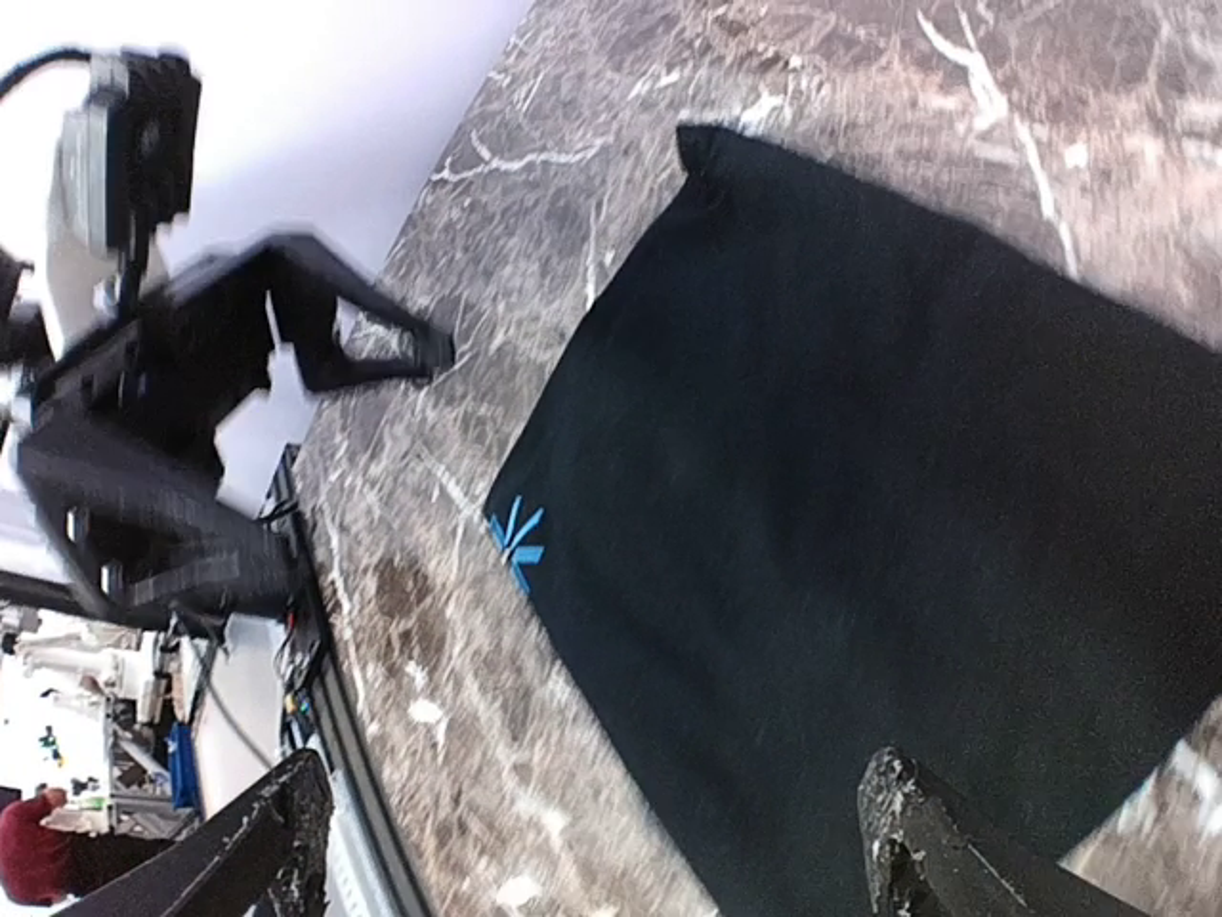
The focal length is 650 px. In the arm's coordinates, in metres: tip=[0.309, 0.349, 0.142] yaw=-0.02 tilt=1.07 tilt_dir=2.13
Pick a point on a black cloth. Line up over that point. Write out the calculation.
Black cloth: at (854, 486)
Spot straight below the gripper: (880, 735)
Offset right in the image ~ 0.000 m
Offset up in the image ~ 0.079 m
Image right, in the arm's axes = (cos(yaw), sin(yaw)) = (cos(-0.02), sin(-0.02)) = (1.000, -0.020)
Image up, in the arm's axes = (-sin(yaw), cos(yaw)) = (0.020, 1.000)
Move = offset right * image right + offset up * image up = 0.000 * (1.000, -0.020) + 0.079 * (0.020, 1.000) = (0.002, 0.079) m
Target = tip + move = (0.309, 0.349) + (0.002, 0.079) = (0.311, 0.428) m
Length of the move = sqrt(0.002**2 + 0.079**2) = 0.079 m
Lined up before moving (within 0.02 m)? 0.079 >= 0.02, so no
